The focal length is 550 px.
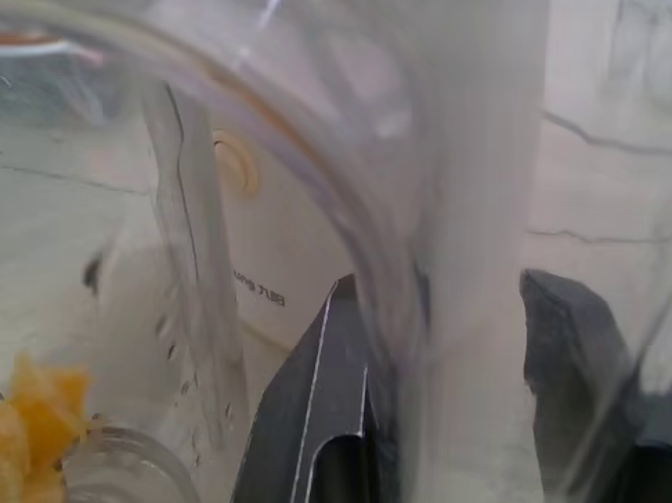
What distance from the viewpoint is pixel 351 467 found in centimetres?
6.1

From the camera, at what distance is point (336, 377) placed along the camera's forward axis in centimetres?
6.5

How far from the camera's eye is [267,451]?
5.9 centimetres

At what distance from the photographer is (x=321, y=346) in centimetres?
6.9

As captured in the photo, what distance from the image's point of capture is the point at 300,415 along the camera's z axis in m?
0.061

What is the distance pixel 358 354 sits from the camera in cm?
6.8
